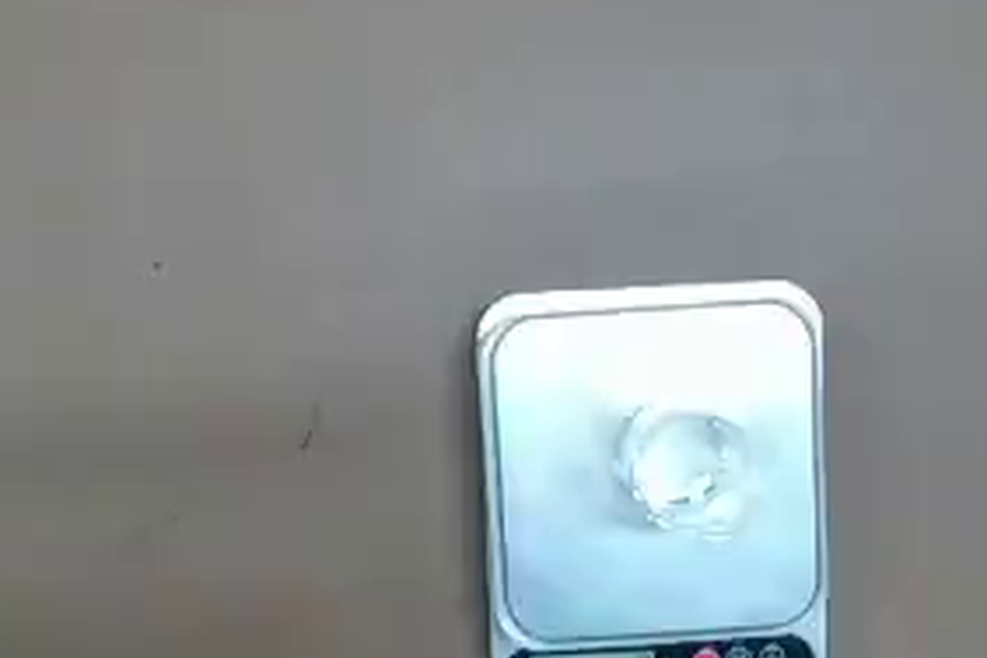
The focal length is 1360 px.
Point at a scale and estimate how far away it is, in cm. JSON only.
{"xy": [645, 414], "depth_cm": 56.7}
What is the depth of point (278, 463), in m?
0.603
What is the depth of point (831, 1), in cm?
57.3
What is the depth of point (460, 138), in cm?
58.3
